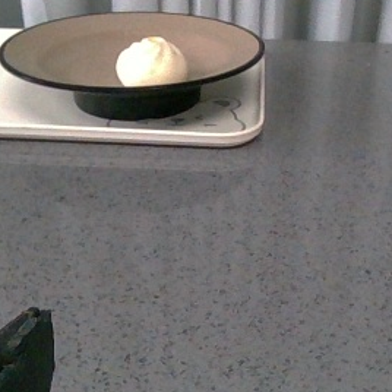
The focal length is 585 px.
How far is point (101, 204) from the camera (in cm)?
37.6
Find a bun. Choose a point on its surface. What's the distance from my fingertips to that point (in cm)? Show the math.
Where the fingertips would meet: at (276, 326), depth ≈ 10.0 cm
Bun: at (149, 62), depth ≈ 46.7 cm
Ahead = object depth − fingertip depth = 46.7 − 10.0 = 36.7 cm
Right of the fingertips ≈ -7.2 cm
Down from the fingertips ≈ -13.0 cm
Straight-line distance = √(ahead² + right² + down²) = √(36.7² + (-7.2)² + (-13.0)²) = 39.6 cm
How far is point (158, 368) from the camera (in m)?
0.26
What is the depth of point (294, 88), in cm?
57.2
